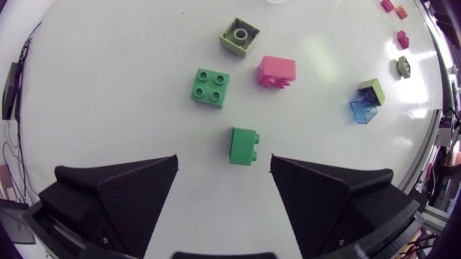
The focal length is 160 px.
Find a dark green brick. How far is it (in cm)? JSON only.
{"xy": [245, 146], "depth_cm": 13.8}
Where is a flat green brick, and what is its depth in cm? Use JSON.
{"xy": [210, 86], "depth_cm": 14.9}
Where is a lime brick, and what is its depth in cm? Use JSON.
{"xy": [239, 36], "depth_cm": 15.6}
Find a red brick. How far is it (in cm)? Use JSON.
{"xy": [277, 71], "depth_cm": 13.7}
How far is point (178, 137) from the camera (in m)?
0.170
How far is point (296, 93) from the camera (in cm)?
16.7
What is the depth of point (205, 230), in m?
0.167
